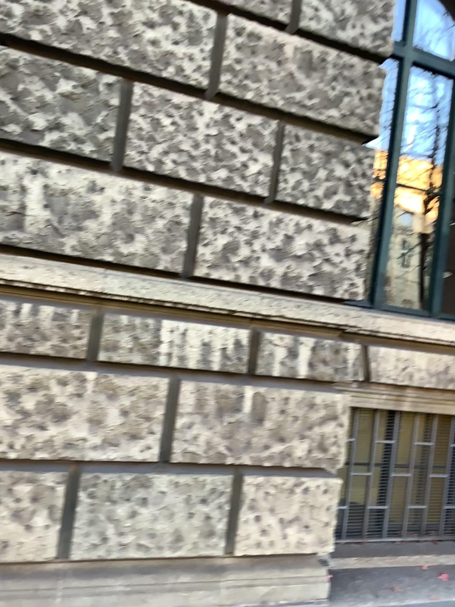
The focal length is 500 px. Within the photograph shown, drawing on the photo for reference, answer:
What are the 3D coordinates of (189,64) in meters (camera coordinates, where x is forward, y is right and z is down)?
(2.73, -0.20, -1.26)

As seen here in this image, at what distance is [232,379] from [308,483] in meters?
0.78

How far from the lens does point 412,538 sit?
12.5 feet

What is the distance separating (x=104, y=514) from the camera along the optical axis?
8.54 feet

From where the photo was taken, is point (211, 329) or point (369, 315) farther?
point (369, 315)

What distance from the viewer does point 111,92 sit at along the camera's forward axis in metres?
2.61

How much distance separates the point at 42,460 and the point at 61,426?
0.18 metres

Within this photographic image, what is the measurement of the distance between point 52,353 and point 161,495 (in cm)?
95

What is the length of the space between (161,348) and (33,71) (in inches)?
60.2

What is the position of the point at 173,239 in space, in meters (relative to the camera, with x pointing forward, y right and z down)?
(2.71, -0.29, -0.31)

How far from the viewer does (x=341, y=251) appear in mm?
3027

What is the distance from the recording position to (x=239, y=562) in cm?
289

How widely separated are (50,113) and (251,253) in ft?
4.17

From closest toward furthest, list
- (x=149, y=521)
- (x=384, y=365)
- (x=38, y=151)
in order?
(x=38, y=151) < (x=149, y=521) < (x=384, y=365)

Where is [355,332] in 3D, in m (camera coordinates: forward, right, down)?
(3.16, 0.81, 0.22)

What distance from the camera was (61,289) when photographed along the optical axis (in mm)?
2512

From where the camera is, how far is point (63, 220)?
8.25 feet

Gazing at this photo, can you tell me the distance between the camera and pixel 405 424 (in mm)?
3816

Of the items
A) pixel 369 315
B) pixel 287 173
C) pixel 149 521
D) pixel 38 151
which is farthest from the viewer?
pixel 369 315

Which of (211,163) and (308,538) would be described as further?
(308,538)

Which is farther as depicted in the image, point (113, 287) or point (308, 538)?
point (308, 538)

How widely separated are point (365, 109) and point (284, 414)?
1920 millimetres

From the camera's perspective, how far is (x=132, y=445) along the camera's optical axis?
264 cm
